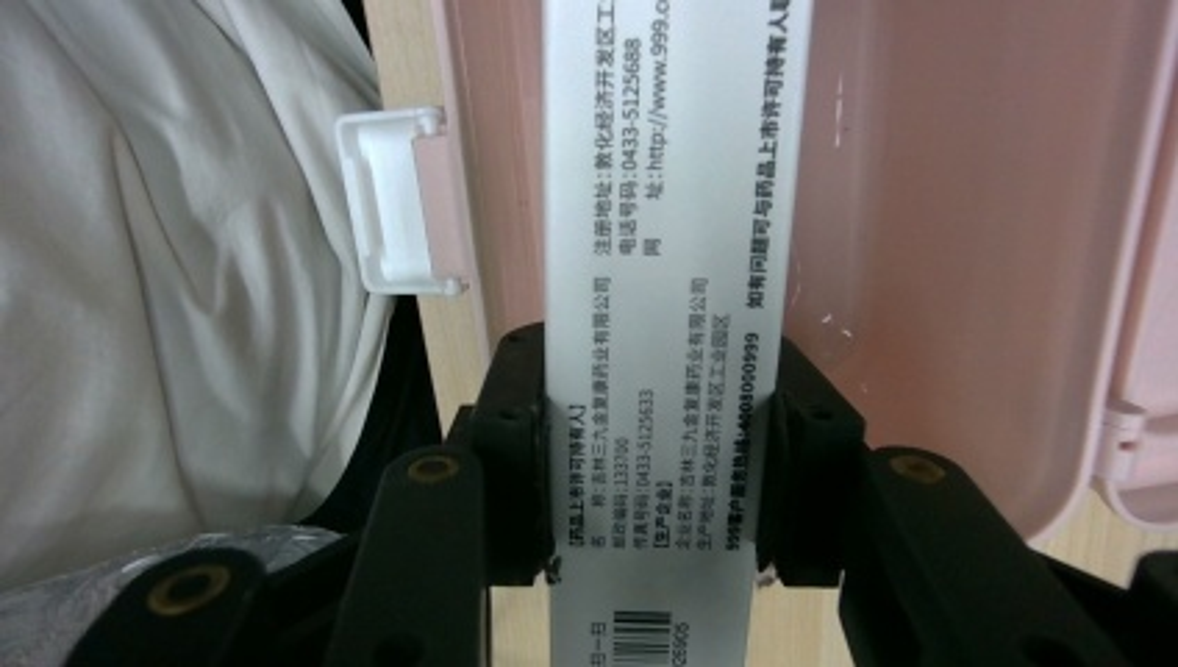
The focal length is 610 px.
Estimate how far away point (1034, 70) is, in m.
0.164
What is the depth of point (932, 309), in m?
0.217
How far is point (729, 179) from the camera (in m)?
0.073
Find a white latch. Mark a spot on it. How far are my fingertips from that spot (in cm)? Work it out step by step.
Where the fingertips would meet: pixel (635, 378), depth ≈ 11.2 cm
White latch: pixel (395, 234), depth ≈ 16.0 cm
Ahead = object depth - fingertip depth = 16.0 - 11.2 = 4.8 cm
Right of the fingertips ≈ -6.0 cm
Down from the fingertips ≈ -3.5 cm
Distance = sqrt(ahead^2 + right^2 + down^2) = sqrt(4.8^2 + (-6.0)^2 + (-3.5)^2) = 8.4 cm
